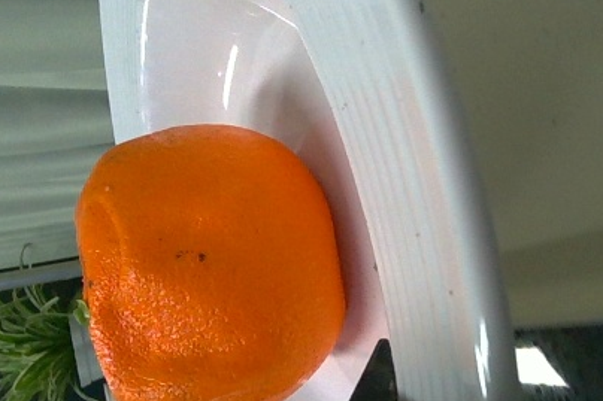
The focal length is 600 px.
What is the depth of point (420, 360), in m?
0.073
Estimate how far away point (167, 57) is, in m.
0.179
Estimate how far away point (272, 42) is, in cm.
15.8
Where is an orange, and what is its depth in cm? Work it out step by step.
Location: (214, 295)
Edge pixels: (83, 293), (337, 251)
Apparent size = √((337 - 83)² + (293 - 251)²) = 257 px
Actual size ≈ 5.8 cm
Distance from the camera = focal length × actual size / apparent size = 600 × 5.8 / 257 = 13.5 cm
